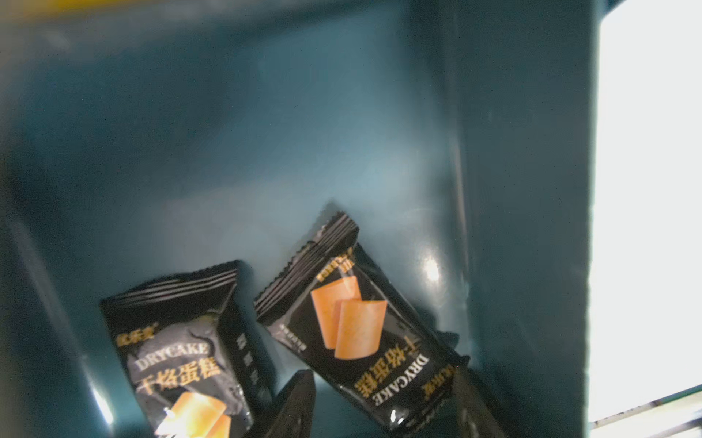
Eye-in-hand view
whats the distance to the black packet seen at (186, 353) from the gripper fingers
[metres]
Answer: 0.080
